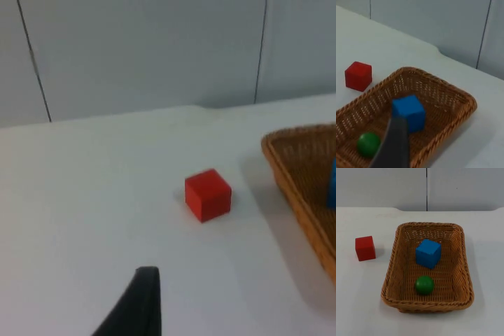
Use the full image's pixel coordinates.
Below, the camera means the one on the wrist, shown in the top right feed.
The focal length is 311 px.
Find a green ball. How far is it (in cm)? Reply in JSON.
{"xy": [368, 144], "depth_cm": 55.0}
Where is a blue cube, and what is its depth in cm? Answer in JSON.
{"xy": [408, 112], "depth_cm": 59.1}
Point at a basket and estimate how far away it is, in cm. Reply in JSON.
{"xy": [337, 127], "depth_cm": 58.9}
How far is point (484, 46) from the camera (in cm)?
82.3
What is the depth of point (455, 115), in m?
0.660
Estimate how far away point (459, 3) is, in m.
0.816
